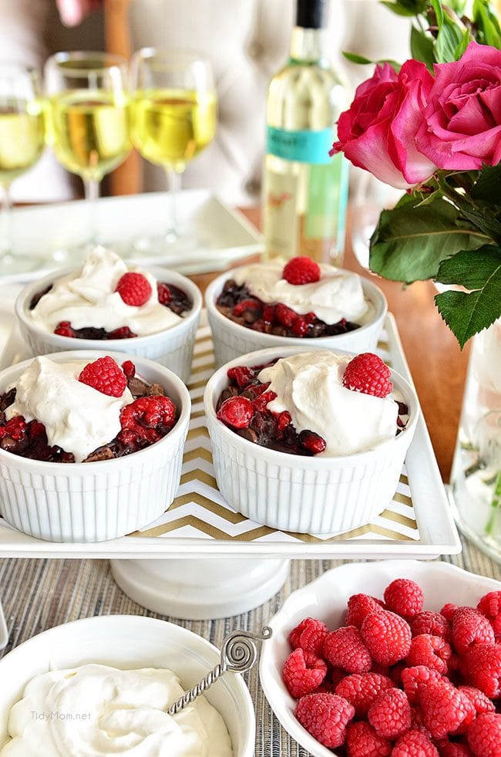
What's the distance from my viewpoint to the white cake stand at (200, 584)?
0.742m
What's the distance from my viewpoint to the ridged white ramekin at (300, 474)?
0.679m
the ridged white ramekin at (300, 474) broader than 0.2m
no
